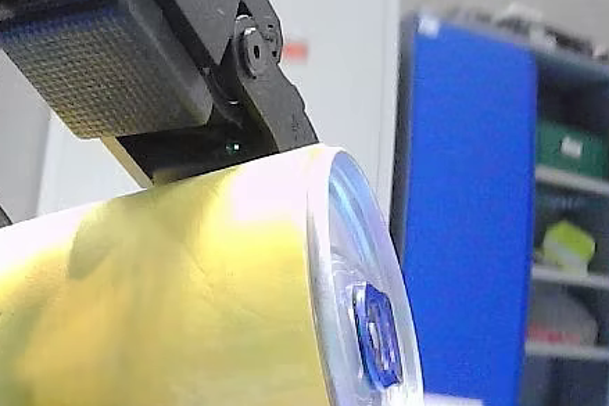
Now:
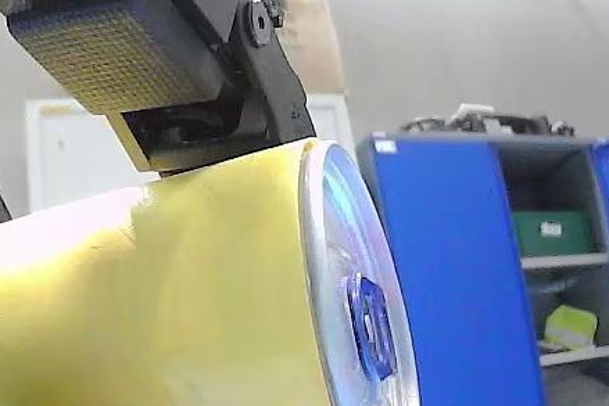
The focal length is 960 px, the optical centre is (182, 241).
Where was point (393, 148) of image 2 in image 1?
[436, 33]
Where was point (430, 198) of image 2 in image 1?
[461, 85]
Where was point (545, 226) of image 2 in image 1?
[566, 142]
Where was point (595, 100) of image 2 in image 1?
out of view
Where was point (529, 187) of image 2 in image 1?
[559, 99]
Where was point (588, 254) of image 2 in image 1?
[602, 181]
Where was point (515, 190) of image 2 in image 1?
[545, 100]
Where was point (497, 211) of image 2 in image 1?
[522, 115]
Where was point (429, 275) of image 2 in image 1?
[442, 158]
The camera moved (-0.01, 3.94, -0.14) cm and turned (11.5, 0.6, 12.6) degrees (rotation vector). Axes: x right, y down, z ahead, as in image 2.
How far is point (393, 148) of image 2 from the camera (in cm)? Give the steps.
Match in image 1: (436, 33)
Lens distortion: too large to triangulate
Estimated depth ≈ 274.1 cm
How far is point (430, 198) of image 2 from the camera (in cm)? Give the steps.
Match in image 1: (461, 85)
Lens distortion: too large to triangulate
Estimated depth ≈ 271.4 cm
